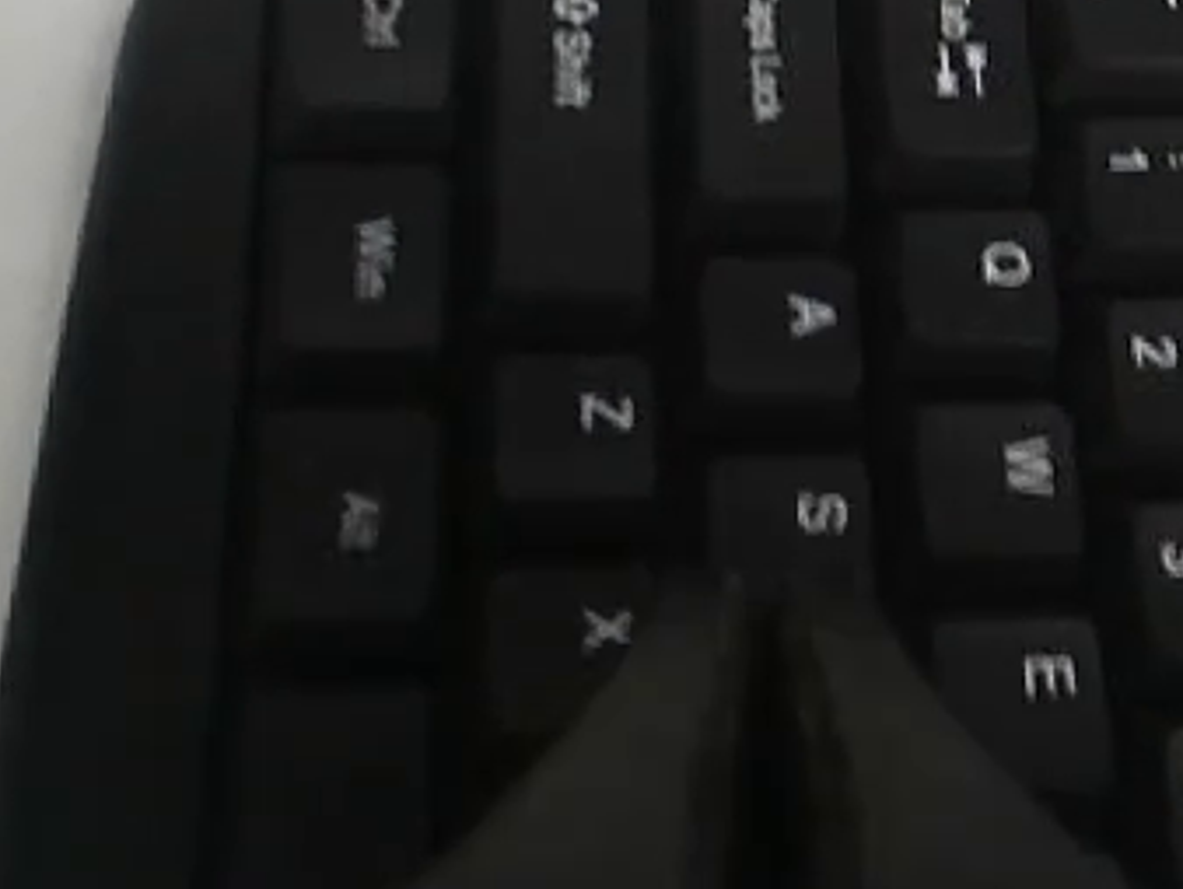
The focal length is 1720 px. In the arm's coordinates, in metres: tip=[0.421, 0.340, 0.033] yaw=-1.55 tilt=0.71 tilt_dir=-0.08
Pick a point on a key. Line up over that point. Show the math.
Key: at (761, 1)
Going straight down, the gripper lands at: (710, 814)
Offset right in the picture: about 0.003 m
Offset up in the picture: about 0.076 m
Picture right, in the arm's axes = (cos(yaw), sin(yaw)) = (cos(-1.55), sin(-1.55)) = (0.021, -1.000)
Picture up, in the arm's axes = (-sin(yaw), cos(yaw)) = (1.000, 0.021)
Move = offset right * picture right + offset up * picture up = 0.003 * (0.021, -1.000) + 0.076 * (1.000, 0.021) = (0.076, -0.001) m
Goal = tip + move = (0.421, 0.340) + (0.076, -0.001) = (0.497, 0.339) m
Distance to move = sqrt(0.076^2 + (-0.001)^2) = 0.076 m
Lined up before moving (within 0.02 m)? 0.076 >= 0.02, so no
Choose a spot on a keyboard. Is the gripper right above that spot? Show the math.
Keyboard: at (1041, 278)
Going straight down, the gripper lands at: (710, 814)
Offset right in the picture: about 0.029 m
Offset up in the picture: about 0.047 m
Picture right, in the arm's axes = (cos(yaw), sin(yaw)) = (cos(-1.55), sin(-1.55)) = (0.021, -1.000)
Picture up, in the arm's axes = (-sin(yaw), cos(yaw)) = (1.000, 0.021)
Move = offset right * picture right + offset up * picture up = 0.029 * (0.021, -1.000) + 0.047 * (1.000, 0.021) = (0.048, -0.028) m
Goal = tip + move = (0.421, 0.340) + (0.048, -0.028) = (0.469, 0.312) m
Distance to move = sqrt(0.048^2 + (-0.028)^2) = 0.056 m
Lined up (within 0.02 m)? 0.056 >= 0.02, so no
